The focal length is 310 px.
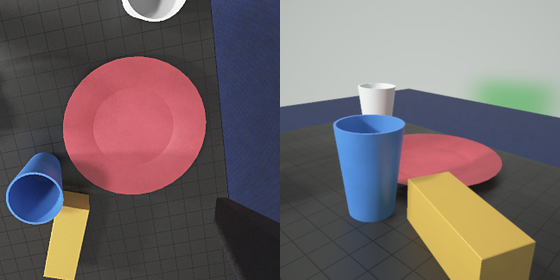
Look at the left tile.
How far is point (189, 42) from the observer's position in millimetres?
507

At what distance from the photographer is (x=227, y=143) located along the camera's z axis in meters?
1.622

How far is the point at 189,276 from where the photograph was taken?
647 millimetres

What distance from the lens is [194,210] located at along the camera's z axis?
60.3 centimetres

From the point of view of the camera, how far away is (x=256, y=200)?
1.750m

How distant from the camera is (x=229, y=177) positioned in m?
1.682

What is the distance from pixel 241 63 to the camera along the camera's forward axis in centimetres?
151.0

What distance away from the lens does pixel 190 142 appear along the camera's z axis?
1.793ft
